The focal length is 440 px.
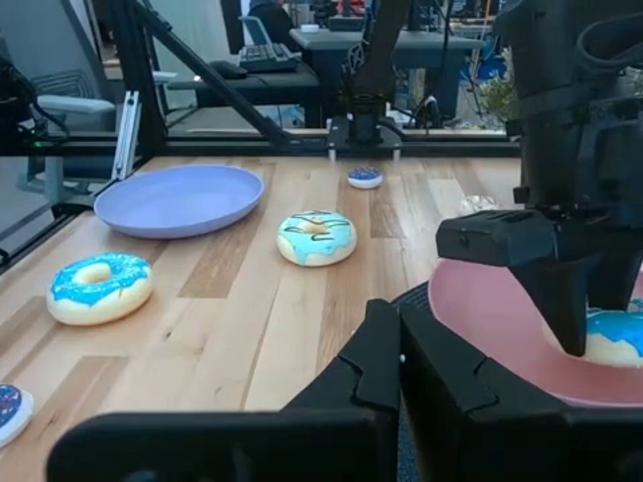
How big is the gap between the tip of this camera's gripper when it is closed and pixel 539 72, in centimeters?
17.4

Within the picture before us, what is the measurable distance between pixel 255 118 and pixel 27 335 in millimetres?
485

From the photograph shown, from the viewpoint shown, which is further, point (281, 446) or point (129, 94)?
point (129, 94)

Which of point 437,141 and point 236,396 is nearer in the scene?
point 236,396

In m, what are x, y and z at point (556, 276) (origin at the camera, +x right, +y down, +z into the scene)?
(0.125, 0.019, 0.221)

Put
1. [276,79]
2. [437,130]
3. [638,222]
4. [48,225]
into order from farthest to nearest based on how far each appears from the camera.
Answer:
1. [276,79]
2. [437,130]
3. [48,225]
4. [638,222]

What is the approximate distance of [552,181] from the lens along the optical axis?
218mm

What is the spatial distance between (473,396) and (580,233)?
7.30 inches

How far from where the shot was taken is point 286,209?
0.549 m

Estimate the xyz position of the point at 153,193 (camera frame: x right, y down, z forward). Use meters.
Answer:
(-0.217, -0.062, 0.583)

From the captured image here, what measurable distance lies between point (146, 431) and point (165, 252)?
1.481 ft

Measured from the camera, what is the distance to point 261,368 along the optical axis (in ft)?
1.019

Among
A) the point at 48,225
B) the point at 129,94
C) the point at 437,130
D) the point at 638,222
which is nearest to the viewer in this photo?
the point at 638,222

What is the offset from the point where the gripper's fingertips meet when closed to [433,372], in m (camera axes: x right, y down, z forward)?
(-0.001, 0.003, -0.038)

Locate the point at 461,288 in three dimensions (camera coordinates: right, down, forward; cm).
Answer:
(11.7, 4.0, 35.5)

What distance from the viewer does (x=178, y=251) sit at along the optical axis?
1.525 feet

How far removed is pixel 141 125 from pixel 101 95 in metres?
1.438

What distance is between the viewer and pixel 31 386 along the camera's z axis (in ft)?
1.011

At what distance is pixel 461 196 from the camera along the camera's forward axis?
22.54 inches

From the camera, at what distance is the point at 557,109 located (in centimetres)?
20.8

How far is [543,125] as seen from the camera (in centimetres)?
21.8

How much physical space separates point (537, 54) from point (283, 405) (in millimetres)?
250

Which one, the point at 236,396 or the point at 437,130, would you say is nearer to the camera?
the point at 236,396

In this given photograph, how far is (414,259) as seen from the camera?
1.426 feet

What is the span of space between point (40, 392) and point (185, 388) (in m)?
0.095

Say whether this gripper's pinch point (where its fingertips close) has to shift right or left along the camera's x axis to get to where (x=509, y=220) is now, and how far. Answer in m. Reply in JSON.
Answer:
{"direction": "right", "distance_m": 0.069}

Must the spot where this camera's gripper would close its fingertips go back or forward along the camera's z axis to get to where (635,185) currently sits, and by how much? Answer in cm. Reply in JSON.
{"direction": "forward", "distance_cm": 7.5}
